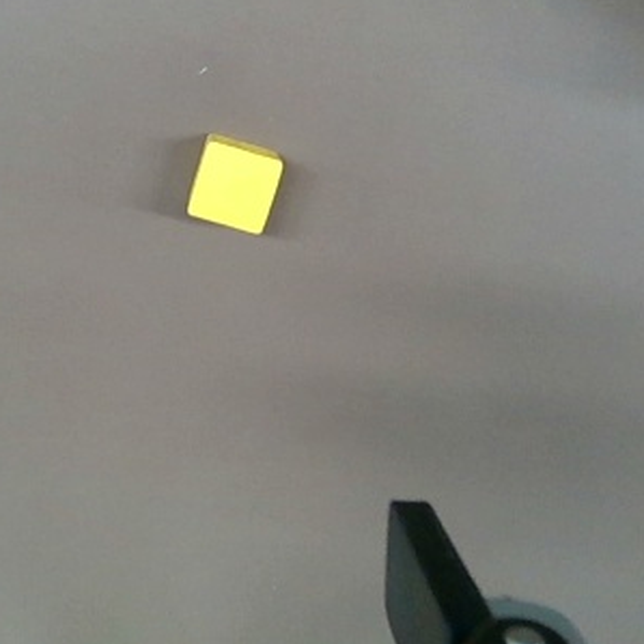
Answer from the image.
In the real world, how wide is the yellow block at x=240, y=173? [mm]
roughly 52 mm

